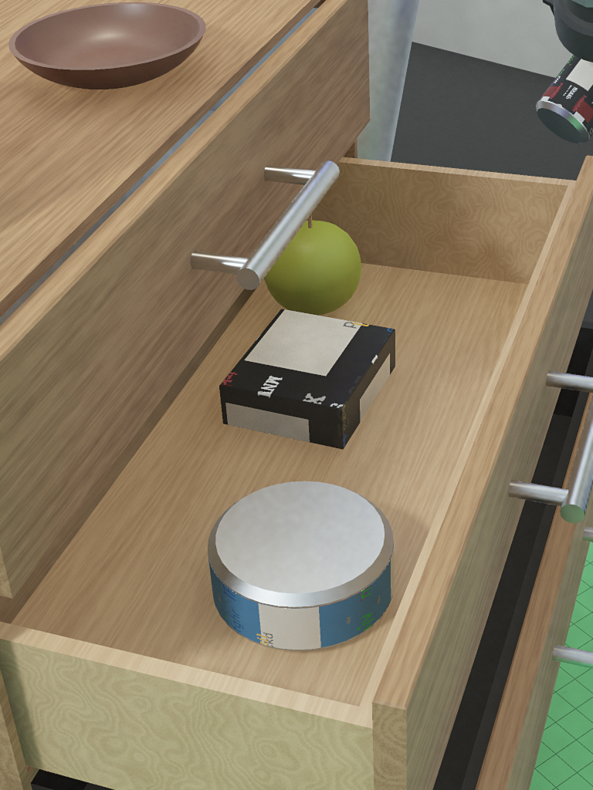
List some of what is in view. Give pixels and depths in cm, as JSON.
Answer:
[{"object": "box", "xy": [309, 378], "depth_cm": 69.6}, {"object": "bowl", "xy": [108, 44], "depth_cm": 64.5}]

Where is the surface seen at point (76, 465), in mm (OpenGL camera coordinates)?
(-86, -27, -494)

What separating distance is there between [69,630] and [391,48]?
491mm

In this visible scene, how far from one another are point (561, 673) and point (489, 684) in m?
0.162

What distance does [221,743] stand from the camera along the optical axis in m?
0.473

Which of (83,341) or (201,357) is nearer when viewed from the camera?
(83,341)

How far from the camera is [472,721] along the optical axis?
65.5 cm

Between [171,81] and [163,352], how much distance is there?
14.3cm

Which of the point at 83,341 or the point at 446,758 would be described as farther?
the point at 446,758

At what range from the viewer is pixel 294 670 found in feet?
1.831

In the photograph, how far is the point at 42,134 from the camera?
22.29 inches

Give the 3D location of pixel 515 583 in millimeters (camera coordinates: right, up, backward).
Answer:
(127, -109, -737)

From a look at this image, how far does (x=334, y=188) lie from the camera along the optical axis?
0.829 m

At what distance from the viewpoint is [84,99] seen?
1.960 ft

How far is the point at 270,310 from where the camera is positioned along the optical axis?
81.0 cm

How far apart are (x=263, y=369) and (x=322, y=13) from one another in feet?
0.655

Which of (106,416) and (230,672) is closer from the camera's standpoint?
(106,416)

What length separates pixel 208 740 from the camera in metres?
0.474
